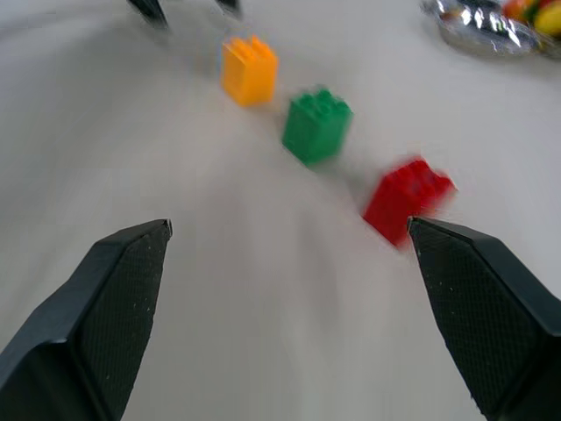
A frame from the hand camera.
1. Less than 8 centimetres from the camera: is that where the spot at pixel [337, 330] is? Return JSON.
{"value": false}
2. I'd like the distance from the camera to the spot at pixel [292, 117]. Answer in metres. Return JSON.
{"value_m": 0.243}
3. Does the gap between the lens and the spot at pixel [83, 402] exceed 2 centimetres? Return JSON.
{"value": true}
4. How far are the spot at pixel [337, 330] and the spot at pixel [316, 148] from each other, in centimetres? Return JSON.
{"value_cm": 12.6}
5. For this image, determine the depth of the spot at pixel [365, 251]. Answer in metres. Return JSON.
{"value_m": 0.207}
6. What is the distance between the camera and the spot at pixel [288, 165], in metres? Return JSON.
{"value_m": 0.252}
